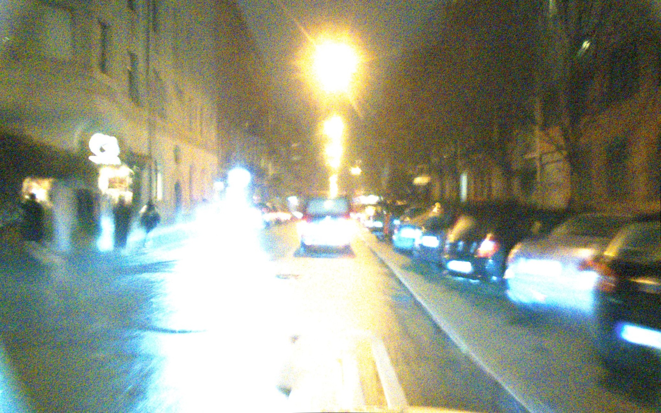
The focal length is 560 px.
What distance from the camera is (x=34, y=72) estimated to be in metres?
16.2

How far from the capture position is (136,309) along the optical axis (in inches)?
329

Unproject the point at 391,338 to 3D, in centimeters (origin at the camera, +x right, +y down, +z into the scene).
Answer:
(70, 161, 697)

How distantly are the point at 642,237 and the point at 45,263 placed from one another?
1595cm

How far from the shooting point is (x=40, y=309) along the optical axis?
8.29 meters

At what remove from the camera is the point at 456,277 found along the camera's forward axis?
9637 mm

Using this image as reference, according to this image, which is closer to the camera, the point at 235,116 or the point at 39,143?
the point at 39,143

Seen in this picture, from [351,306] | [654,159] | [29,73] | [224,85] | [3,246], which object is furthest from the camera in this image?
[224,85]

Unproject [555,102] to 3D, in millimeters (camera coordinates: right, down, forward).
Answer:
(7243, -3172, 18311)

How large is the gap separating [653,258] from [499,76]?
1480 cm

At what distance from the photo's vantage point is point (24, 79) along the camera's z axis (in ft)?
52.5

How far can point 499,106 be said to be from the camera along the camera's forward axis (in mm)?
21731

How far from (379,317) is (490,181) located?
35126 millimetres

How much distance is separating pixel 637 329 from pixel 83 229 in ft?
55.9

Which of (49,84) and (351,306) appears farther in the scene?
(49,84)

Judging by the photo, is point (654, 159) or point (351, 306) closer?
point (351, 306)

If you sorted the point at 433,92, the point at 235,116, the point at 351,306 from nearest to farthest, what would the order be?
the point at 351,306
the point at 433,92
the point at 235,116

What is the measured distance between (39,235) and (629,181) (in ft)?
70.5

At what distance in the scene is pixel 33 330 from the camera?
6.94 meters

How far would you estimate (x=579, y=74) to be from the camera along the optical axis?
18787mm

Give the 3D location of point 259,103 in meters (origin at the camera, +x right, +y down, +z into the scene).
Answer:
(-7.60, -9.47, 55.44)

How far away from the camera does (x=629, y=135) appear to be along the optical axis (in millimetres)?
22167

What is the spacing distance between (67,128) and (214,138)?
22053 mm
